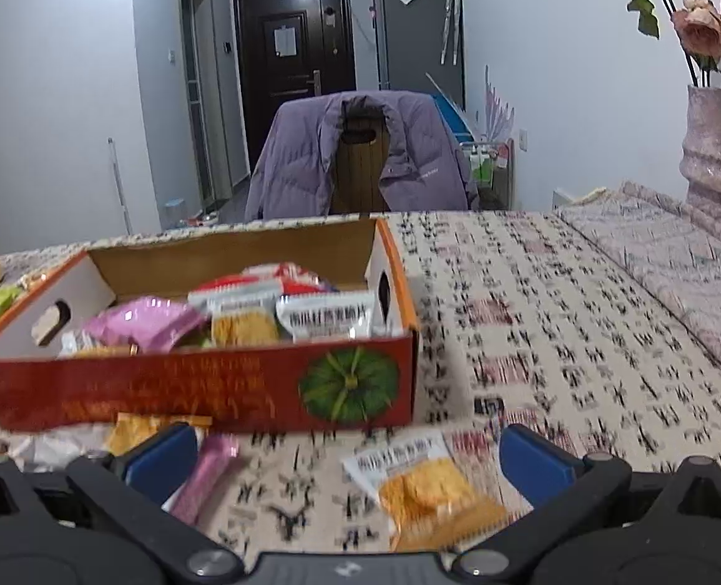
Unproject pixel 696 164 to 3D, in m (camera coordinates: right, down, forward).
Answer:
(0.490, -0.194, 0.528)

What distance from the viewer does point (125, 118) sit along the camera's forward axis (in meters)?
2.451

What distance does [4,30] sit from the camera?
2072mm

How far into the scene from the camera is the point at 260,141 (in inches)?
182.74

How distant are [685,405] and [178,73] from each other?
3574mm

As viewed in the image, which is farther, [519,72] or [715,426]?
[519,72]

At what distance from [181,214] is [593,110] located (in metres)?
2.724

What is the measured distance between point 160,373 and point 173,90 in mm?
3307

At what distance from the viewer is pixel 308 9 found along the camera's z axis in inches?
160.44

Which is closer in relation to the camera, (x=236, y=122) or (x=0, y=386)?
(x=0, y=386)

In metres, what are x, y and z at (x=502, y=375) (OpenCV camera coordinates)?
(0.105, 0.060, 0.328)

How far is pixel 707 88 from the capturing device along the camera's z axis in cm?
46.6

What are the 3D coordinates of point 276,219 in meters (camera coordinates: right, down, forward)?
(-0.226, -0.199, 1.231)

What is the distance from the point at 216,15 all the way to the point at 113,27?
1.743 meters

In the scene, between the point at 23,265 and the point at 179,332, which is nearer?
the point at 179,332

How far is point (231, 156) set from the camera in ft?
14.162

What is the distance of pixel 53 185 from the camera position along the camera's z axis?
101.41 inches

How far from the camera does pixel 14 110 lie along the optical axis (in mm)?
2327

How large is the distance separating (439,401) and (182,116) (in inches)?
133.99

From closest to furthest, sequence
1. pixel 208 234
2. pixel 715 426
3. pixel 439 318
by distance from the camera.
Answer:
pixel 715 426 → pixel 439 318 → pixel 208 234

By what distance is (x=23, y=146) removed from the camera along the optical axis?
244.2 cm

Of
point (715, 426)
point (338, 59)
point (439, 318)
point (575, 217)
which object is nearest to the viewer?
point (715, 426)

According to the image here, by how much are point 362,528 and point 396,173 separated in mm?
1067
